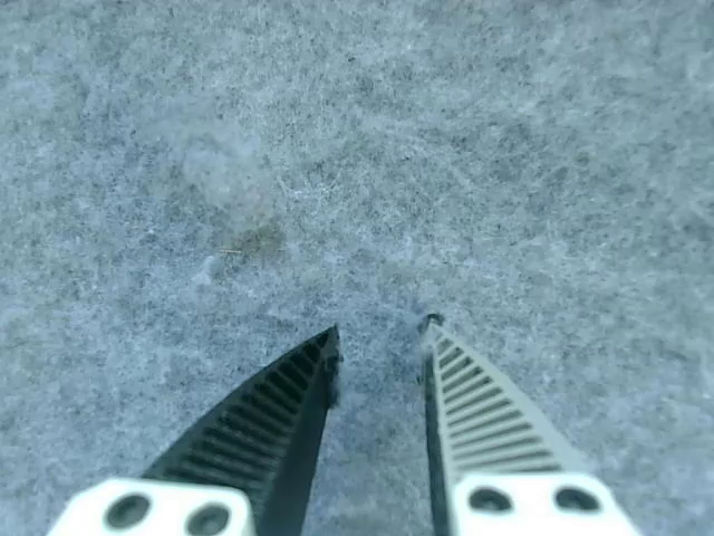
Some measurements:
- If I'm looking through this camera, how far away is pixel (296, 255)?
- 13.8cm
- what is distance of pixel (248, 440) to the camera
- 9.3cm
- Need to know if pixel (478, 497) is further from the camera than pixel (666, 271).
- no
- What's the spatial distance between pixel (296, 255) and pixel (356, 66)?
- 5.4cm
